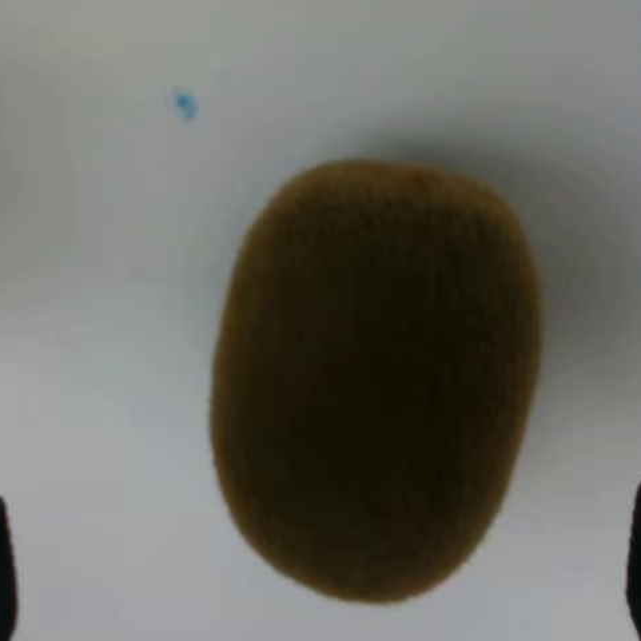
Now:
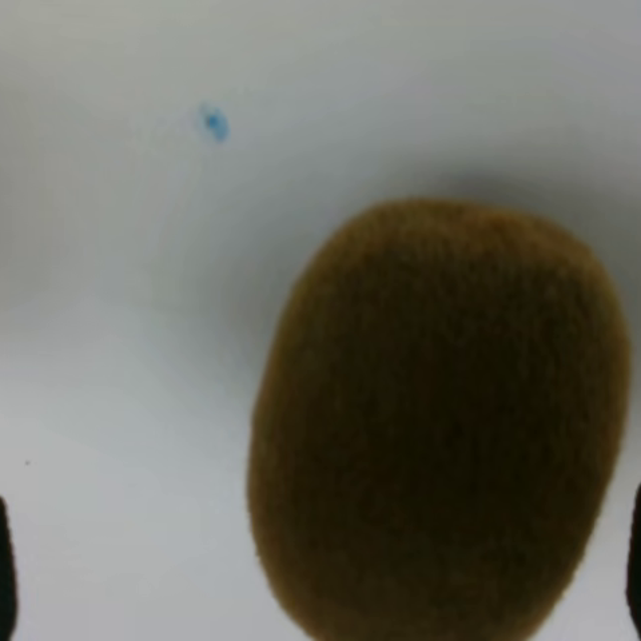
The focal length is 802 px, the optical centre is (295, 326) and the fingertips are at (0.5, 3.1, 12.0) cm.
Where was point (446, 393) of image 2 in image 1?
[369, 323]
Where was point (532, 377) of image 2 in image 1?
[439, 304]
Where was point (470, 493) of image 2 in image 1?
[393, 414]
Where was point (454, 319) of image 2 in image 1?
[375, 257]
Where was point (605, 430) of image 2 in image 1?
[513, 357]
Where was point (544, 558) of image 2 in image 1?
[463, 476]
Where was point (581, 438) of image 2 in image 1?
[486, 361]
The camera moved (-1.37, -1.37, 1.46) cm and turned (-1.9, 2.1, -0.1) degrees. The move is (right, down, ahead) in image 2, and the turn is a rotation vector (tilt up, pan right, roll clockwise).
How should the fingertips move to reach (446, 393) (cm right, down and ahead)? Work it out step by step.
Same point in image 1: (369, 323)
Lens distortion: small
Without the rotation = (369, 323) rotated by (1.9, -2.1, 0.1) degrees = (340, 297)
Disparity in x = 340 - 446 = -106 px
Pixels from centre = 340 - 295 = 45 px
Depth = (focal length · move right - pixels from centre · move ahead) / disparity = (802 · (-1.37) - 45 · 1.46) / (-106) = (-1098.74 - 65.7) / (-106) = -1164.44 / (-106) = 11.0 cm
Right of the camera = (x - centre x) · depth / focal length = (446 - 295) · 11.0 / 802 = 2.1 cm
Down from the camera = (y - centre y) · depth / focal length = (393 - 326) · 11.0 / 802 = 0.9 cm
Offset = (right, down, depth) - fingertips = (2.1, 0.9, 11.0) - (0.5, 3.1, 12.0) = (1.6, -2.2, -1.0) cm
Between the fingers? no
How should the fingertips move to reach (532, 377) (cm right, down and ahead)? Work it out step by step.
Same point in image 1: (439, 304)
Lens distortion: small
Without the rotation = (439, 304) rotated by (1.9, -2.1, 0.1) degrees = (409, 278)
Disparity in x = 409 - 532 = -123 px
Pixels from centre = 409 - 295 = 114 px
Depth = (focal length · move right - pixels from centre · move ahead) / disparity = (802 · (-1.37) - 114 · 1.46) / (-123) = (-1098.74 - 166.44) / (-123) = -1265.18 / (-123) = 10.3 cm
Right of the camera = (x - centre x) · depth / focal length = (532 - 295) · 10.3 / 802 = 3.0 cm
Down from the camera = (y - centre y) · depth / focal length = (377 - 326) · 10.3 / 802 = 0.7 cm
Offset = (right, down, depth) - fingertips = (3.0, 0.7, 10.3) - (0.5, 3.1, 12.0) = (2.5, -2.4, -1.7) cm
Between the fingers? no
